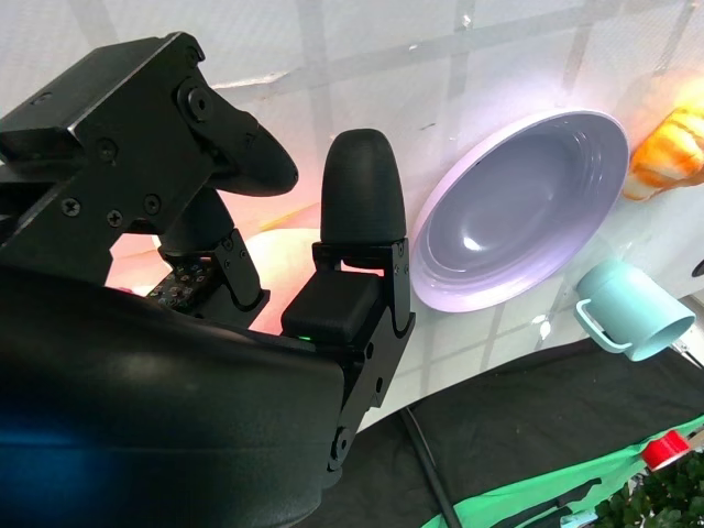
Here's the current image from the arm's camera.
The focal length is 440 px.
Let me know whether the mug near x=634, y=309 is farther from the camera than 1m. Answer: nope
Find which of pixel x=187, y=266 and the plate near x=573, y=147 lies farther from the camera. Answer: the plate near x=573, y=147
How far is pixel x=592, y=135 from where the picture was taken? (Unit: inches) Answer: 12.0in
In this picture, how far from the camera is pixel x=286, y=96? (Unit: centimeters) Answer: 23.0cm
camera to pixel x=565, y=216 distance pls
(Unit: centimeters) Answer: 37.2cm
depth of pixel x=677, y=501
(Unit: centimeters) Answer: 260.8cm
